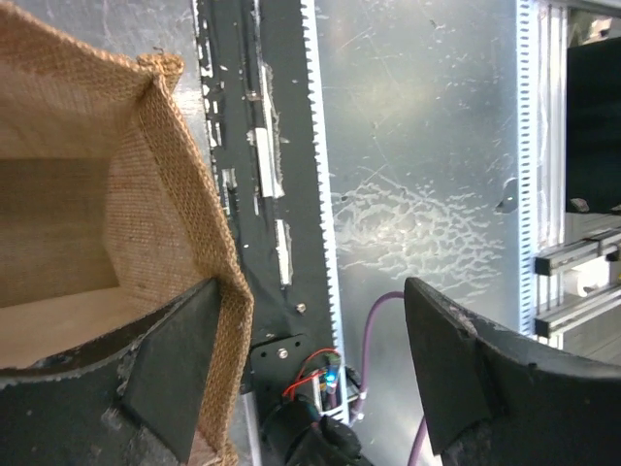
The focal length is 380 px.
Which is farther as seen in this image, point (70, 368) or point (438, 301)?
point (438, 301)

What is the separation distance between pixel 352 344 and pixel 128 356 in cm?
41.2

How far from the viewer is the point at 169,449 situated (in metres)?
0.095

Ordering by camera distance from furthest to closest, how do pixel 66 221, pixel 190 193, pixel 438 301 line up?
pixel 66 221 > pixel 190 193 > pixel 438 301

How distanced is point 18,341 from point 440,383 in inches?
11.73

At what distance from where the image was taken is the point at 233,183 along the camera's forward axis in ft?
1.237

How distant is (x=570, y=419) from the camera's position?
0.054 meters

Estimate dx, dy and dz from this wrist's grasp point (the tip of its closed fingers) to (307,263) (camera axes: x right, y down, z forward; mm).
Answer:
(-8, 16, 274)

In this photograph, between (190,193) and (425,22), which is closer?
(190,193)

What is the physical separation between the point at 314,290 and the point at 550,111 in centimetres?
49.3

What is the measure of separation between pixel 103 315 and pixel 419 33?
0.458 m

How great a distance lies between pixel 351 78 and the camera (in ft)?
1.395

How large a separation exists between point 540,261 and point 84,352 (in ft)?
2.248

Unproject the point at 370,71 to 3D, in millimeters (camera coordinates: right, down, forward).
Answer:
(62, -186, 436)

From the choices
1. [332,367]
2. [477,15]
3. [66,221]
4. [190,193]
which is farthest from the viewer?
[477,15]

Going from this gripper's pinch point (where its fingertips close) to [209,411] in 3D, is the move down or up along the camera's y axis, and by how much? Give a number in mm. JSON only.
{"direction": "down", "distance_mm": 55}

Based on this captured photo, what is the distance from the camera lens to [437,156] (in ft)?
1.629

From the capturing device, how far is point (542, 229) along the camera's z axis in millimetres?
627

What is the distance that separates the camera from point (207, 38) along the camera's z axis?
352 millimetres

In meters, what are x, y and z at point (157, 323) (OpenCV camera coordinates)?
(-0.040, 0.023, 0.096)

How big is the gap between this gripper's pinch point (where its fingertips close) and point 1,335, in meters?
0.263

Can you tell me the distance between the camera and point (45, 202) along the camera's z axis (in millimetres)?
304

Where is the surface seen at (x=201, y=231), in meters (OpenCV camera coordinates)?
(-0.045, 0.000, 0.149)

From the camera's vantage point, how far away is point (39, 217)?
11.93 inches

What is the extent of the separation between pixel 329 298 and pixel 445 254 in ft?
0.618

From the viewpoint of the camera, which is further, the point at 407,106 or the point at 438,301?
the point at 407,106

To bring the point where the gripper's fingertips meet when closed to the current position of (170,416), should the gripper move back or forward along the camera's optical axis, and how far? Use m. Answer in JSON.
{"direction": "back", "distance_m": 0.054}
